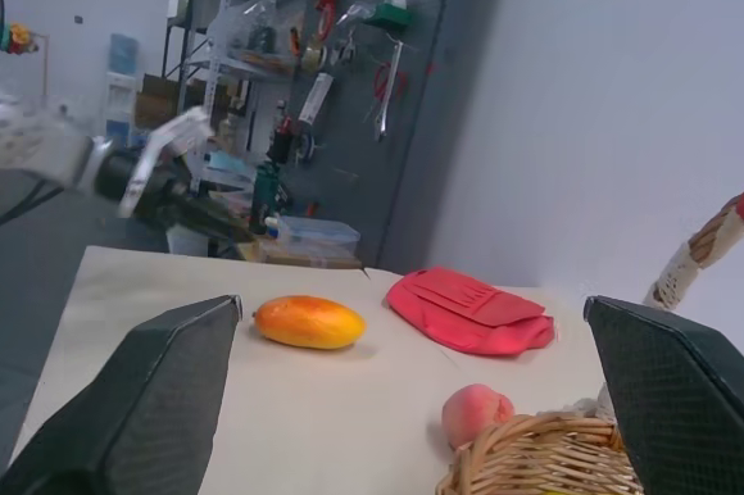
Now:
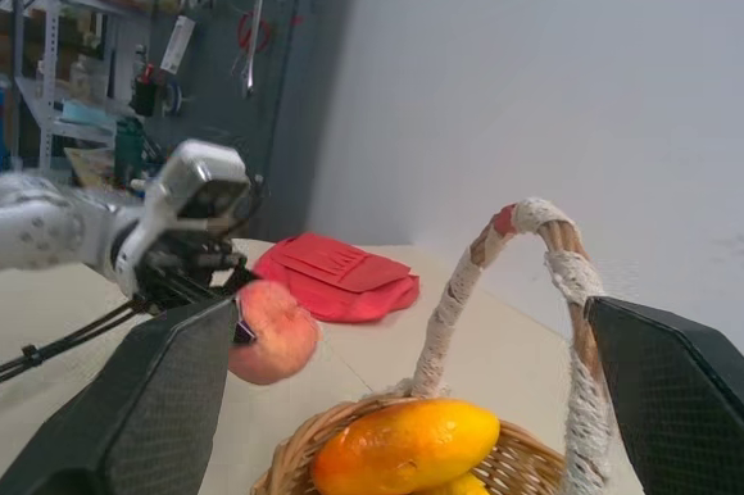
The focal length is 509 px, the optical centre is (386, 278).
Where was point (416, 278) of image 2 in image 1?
[550, 319]
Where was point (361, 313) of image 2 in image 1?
[497, 346]
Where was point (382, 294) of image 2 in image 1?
[518, 330]
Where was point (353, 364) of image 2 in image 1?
hidden
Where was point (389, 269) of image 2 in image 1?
[522, 307]
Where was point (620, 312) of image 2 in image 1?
on the gripper
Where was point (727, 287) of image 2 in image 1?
out of view
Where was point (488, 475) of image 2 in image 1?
out of view
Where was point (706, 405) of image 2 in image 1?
on the gripper
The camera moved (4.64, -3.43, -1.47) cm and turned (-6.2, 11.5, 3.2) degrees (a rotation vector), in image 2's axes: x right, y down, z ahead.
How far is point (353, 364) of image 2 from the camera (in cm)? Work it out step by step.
In image 1: hidden, so can't triangulate
Estimated depth ≈ 55.7 cm
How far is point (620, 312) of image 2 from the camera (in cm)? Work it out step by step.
In image 1: it moves with the camera, so can't triangulate
Estimated depth ≈ 9.1 cm
